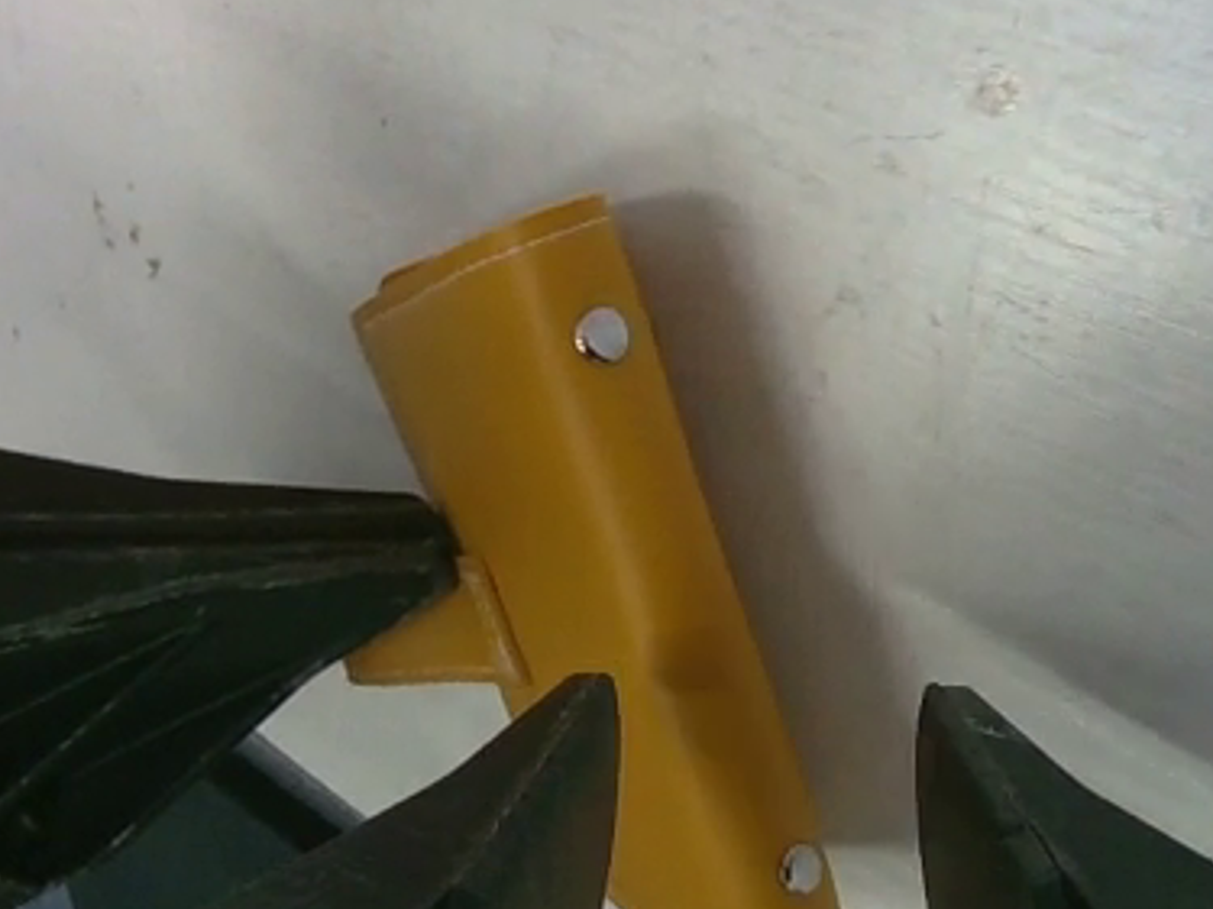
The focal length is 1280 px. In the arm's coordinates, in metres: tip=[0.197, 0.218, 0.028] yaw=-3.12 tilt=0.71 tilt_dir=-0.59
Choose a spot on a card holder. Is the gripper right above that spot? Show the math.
Card holder: pixel (609, 590)
Going straight down, the gripper lands at: (896, 607)
Gap right in the image ≈ -0.029 m
Gap up in the image ≈ 0.004 m
Image right, in the arm's axes = (cos(yaw), sin(yaw)) = (cos(-3.12), sin(-3.12)) = (-1.000, -0.022)
Image up, in the arm's axes = (-sin(yaw), cos(yaw)) = (0.022, -1.000)
Move = gap right · image right + gap up · image up = -0.029 · (-1.000, -0.022) + 0.004 · (0.022, -1.000) = (0.029, -0.003) m
New position = tip + move = (0.197, 0.218) + (0.029, -0.003) = (0.226, 0.215) m
Distance to move = √(0.029² + (-0.003)²) = 0.029 m
Lined up (within 0.02 m)? 0.029 ≥ 0.02, so no
